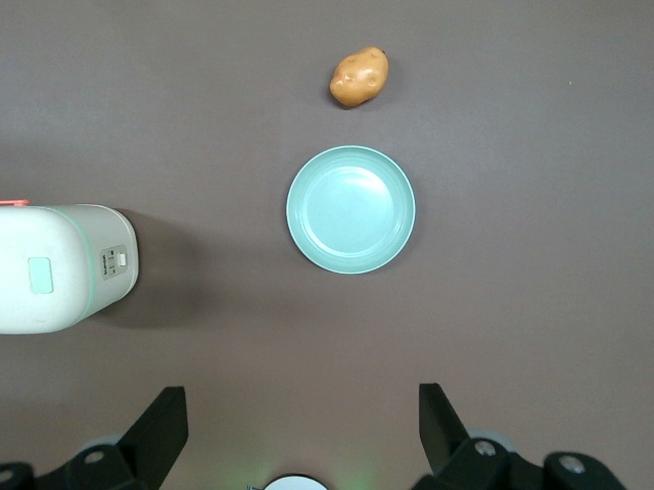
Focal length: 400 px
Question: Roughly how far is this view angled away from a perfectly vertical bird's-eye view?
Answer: 8°.

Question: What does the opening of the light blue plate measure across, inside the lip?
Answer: 183 mm.

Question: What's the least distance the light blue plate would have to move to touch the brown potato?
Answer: 55 mm.

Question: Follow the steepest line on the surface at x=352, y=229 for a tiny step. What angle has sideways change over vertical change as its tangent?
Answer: 89°.

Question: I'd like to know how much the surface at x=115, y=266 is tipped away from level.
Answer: 87°.

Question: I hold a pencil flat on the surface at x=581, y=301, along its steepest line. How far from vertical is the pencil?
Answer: 90°.

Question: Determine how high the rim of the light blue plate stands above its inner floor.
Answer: 14 mm.

